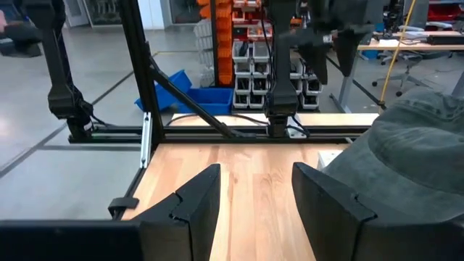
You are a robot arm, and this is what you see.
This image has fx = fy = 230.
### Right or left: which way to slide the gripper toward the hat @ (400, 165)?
right

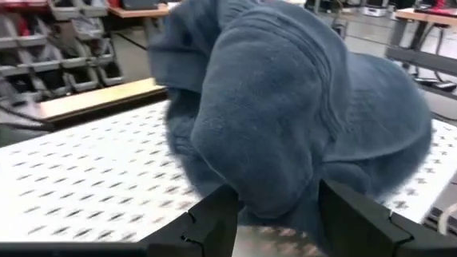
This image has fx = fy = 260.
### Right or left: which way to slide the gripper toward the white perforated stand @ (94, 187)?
left

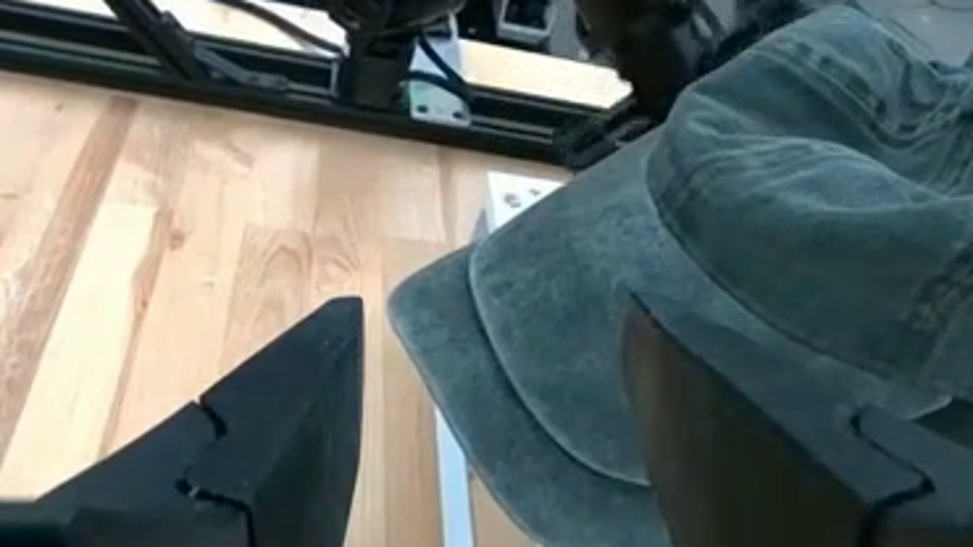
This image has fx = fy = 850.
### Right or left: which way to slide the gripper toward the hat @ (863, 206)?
right

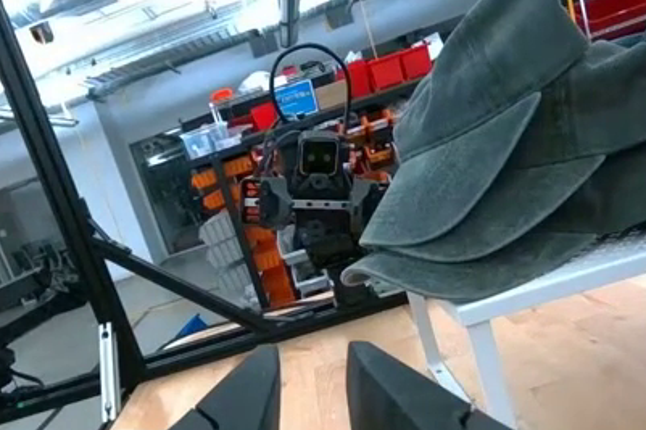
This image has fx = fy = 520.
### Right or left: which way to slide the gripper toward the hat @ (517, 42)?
right

